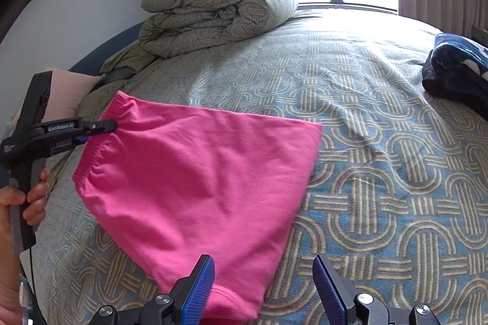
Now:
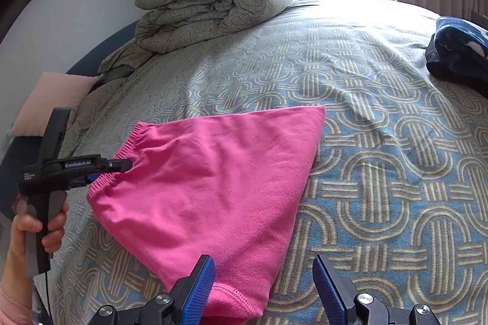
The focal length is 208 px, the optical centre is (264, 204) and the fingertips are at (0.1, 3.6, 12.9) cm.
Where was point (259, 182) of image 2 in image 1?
[259, 193]
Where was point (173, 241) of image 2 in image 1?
[171, 243]
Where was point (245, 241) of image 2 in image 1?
[245, 248]
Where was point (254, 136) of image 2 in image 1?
[252, 143]
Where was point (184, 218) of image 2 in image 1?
[182, 222]
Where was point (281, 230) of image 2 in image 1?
[278, 239]
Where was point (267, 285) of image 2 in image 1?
[262, 290]
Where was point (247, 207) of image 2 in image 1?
[247, 216]
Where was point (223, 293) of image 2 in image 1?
[222, 296]
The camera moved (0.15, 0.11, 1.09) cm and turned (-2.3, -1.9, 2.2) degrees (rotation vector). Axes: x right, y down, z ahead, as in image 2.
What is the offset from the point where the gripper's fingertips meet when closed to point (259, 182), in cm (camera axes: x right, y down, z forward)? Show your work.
Same point in image 1: (259, 193)
Lens distortion: small
With the camera's turn undone = (259, 193) rotated by (2.3, 1.9, -2.2) degrees = (265, 185)
Disparity in x = 265 − 259 = 6 px, too small to triangulate
Depth ≈ 15.8 cm
Right of the camera = (x − centre x) × depth / focal length = (259 − 264) × 15.8 / 208 = -0.4 cm
Down from the camera = (y − centre y) × depth / focal length = (182 − 204) × 15.8 / 208 = -1.7 cm
Offset = (right, down, depth) − fingertips = (-0.4, -1.7, 15.8) − (0.1, 3.6, 12.9) = (-0.5, -5.3, 2.9) cm
Between the fingers? no
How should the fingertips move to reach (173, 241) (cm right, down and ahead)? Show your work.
Same point in image 1: (171, 243)
Lens distortion: small
With the camera's turn undone = (171, 243) rotated by (2.3, 1.9, -2.2) degrees = (181, 237)
Disparity in x = 181 − 173 = 8 px, too small to triangulate
Depth ≈ 16.1 cm
Right of the camera ≈ -7.6 cm
Down from the camera ≈ 3.0 cm
Offset = (right, down, depth) − fingertips = (-7.6, 3.0, 16.1) − (0.1, 3.6, 12.9) = (-7.7, -0.6, 3.2) cm
Between the fingers? no
